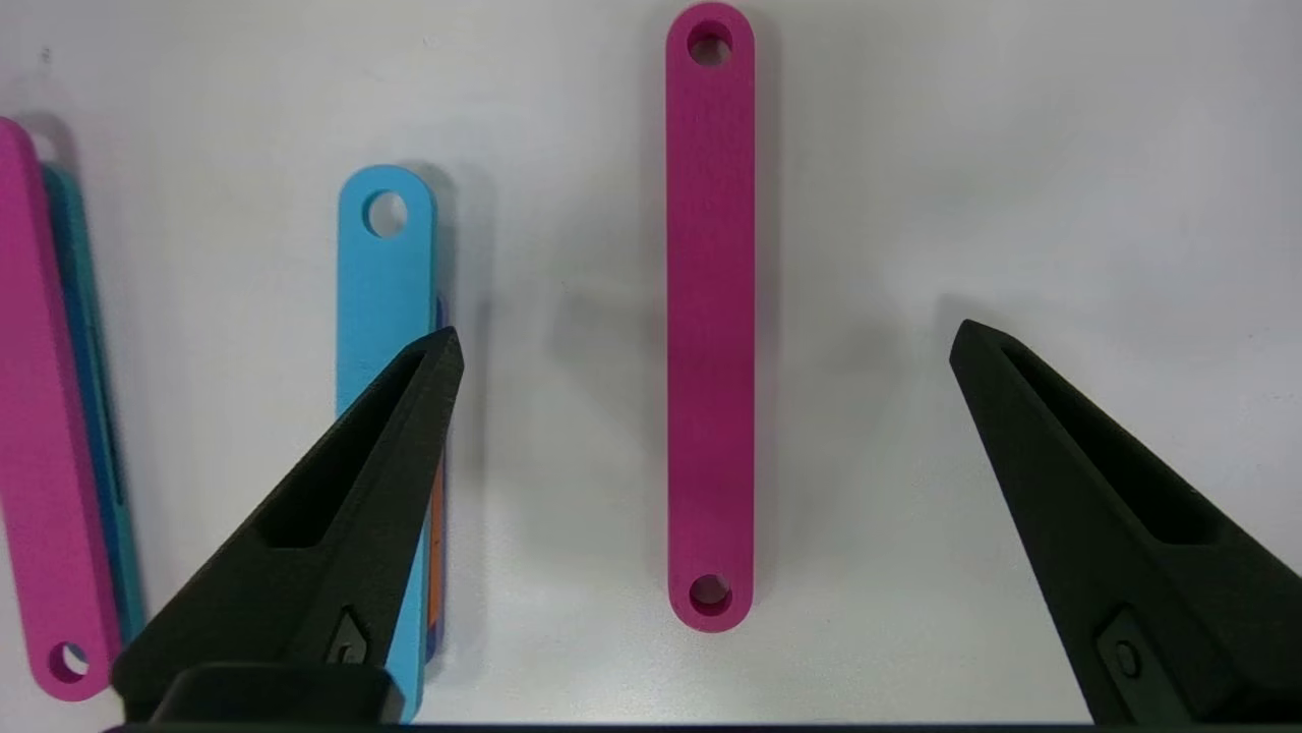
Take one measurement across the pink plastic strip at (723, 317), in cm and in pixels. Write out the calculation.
Physical span ≈ 1.7 cm
Opposite edges: (667, 317), (754, 317)
Span in the image = 754 − 667 = 87 px
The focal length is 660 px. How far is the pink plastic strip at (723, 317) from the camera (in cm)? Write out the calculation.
Distance from the camera = focal length × physical span / span in the image = 660 × 1.7 / 87 = 12.9 cm
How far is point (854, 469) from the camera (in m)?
0.140
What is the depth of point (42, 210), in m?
0.142
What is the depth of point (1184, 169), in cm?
13.2
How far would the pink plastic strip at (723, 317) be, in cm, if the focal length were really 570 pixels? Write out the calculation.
Distance from the camera = focal length × physical span / span in the image = 570 × 1.7 / 87 = 11.1 cm
